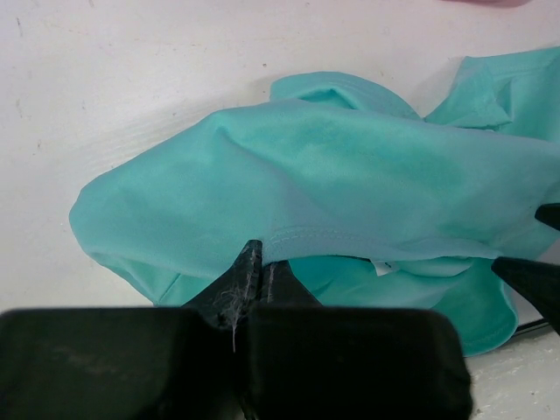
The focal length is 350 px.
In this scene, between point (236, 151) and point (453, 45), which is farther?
point (453, 45)

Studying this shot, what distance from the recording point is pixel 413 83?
11.60 inches

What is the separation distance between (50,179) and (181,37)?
16.8 centimetres

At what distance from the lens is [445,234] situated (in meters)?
0.217

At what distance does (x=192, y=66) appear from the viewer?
294 millimetres

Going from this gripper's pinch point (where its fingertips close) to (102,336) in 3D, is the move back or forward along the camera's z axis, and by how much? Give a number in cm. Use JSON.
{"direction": "back", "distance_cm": 11.7}

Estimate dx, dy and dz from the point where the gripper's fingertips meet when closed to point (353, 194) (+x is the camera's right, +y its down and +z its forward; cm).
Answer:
(5.1, -2.8, 6.0)

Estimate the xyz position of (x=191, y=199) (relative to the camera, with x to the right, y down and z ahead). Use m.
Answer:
(-0.056, -0.008, 0.216)

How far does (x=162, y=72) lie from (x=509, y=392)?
406mm

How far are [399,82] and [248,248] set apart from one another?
23.5 centimetres

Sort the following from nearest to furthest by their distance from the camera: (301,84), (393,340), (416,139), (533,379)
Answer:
1. (393,340)
2. (416,139)
3. (301,84)
4. (533,379)

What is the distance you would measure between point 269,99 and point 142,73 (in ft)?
0.367

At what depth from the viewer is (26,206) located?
0.967 ft

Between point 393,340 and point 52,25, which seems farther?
point 52,25

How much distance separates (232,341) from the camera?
0.168 feet

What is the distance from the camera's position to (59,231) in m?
0.295

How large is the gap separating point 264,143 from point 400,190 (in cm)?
8.7

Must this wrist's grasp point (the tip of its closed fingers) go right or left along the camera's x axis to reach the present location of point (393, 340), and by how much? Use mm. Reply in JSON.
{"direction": "right", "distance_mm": 17}

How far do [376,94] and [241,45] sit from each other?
124 mm

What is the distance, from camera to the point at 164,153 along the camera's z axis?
0.224m

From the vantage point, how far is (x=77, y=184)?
29.5 centimetres

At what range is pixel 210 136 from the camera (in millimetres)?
213

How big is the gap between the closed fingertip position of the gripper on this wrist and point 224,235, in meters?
0.068

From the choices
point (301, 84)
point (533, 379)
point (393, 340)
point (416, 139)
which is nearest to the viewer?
point (393, 340)

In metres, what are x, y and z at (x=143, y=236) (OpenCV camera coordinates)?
(-0.085, 0.015, 0.213)

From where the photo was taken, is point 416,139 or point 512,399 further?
point 512,399

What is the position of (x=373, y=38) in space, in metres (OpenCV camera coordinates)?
(0.080, -0.151, 0.294)
